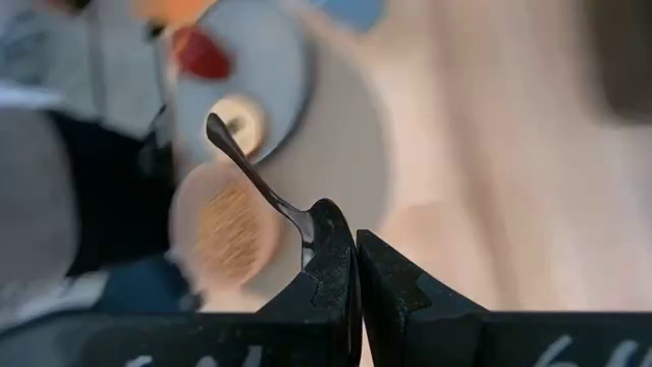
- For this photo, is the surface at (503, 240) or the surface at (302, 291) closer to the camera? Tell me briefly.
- Looks like the surface at (302, 291).
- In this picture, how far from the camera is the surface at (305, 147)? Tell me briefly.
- Around 449 millimeters.
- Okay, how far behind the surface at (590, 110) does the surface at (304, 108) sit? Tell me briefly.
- 149 millimeters behind.
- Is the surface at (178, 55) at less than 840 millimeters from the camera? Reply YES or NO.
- YES
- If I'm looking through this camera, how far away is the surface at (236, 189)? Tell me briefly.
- 460 millimeters or so.
